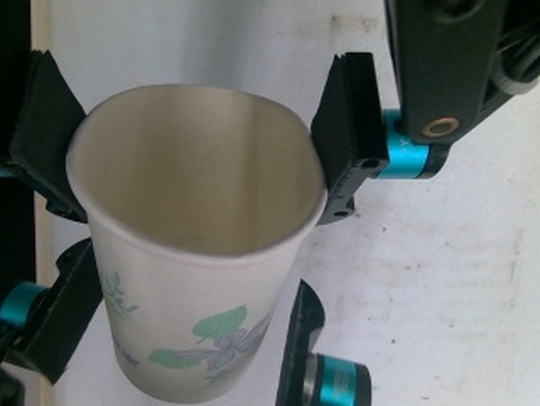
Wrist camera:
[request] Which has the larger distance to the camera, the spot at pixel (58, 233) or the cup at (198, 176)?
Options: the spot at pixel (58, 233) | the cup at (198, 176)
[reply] the spot at pixel (58, 233)
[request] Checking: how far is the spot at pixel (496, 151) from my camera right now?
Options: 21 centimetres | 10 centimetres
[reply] 21 centimetres
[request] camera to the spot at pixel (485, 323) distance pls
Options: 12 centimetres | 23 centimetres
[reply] 23 centimetres
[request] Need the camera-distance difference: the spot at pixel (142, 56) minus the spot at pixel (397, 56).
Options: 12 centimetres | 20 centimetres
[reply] 12 centimetres
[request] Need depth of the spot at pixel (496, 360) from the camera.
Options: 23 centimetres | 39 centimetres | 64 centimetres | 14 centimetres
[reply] 23 centimetres
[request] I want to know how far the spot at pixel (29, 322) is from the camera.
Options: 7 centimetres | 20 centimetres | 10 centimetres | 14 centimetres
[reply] 10 centimetres
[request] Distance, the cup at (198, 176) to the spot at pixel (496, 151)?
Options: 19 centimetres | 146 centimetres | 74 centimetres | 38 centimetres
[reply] 19 centimetres
